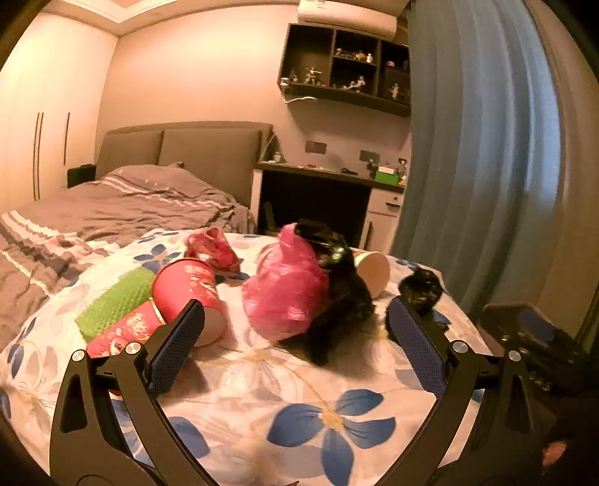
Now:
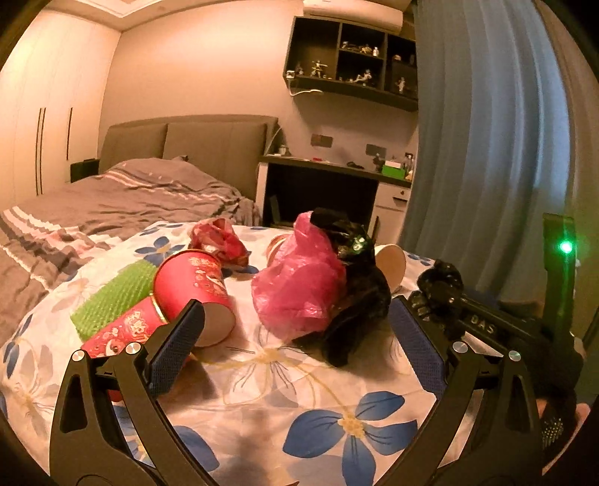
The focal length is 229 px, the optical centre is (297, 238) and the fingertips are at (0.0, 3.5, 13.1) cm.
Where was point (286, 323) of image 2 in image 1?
[272, 325]
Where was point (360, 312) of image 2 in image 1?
[337, 315]
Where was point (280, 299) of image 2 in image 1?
[267, 304]
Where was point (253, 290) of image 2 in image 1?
[243, 295]
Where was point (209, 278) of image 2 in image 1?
[202, 284]
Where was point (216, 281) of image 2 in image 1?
[209, 287]
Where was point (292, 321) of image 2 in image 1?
[278, 324]
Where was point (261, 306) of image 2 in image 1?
[250, 310]
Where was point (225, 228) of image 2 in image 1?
[218, 237]
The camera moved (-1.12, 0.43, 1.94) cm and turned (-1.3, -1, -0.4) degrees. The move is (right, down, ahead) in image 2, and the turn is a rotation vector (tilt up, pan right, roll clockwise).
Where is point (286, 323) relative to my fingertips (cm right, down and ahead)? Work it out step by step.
In image 1: (272, 325)
Lens distortion: too large to triangulate
Estimated depth ≈ 18.6 cm
Right of the camera ≈ -0.9 cm
Down from the camera ≈ 7.2 cm
Offset = (right, down, depth) - fingertips = (-0.9, 7.2, 18.6) - (0.0, 3.5, 13.1) = (-0.9, 3.7, 5.5) cm
Is that point where the fingertips would close? no
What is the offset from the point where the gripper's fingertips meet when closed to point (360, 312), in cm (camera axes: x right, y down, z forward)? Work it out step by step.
In image 1: (337, 315)
Lens distortion: small
Corrected for the turn = (337, 315) rotated by (1.3, 1, 0.4) degrees = (340, 310)
Shift in x = 340 - 360 = -20 px
Pixels from centre = 340 - 297 = 43 px
Depth = (focal length × move right - pixels from centre × move ahead) / shift = (229 × (-1.12) - 43 × 1.94) / (-20) = (-256.48 - 83.42) / (-20) = -339.9 / (-20) = 17.0 cm
Right of the camera ≈ 5.0 cm
Down from the camera ≈ 5.8 cm
Offset = (right, down, depth) - fingertips = (5.0, 5.8, 17.0) - (0.0, 3.5, 13.1) = (5.0, 2.3, 3.9) cm
Is that point where the fingertips would close? no
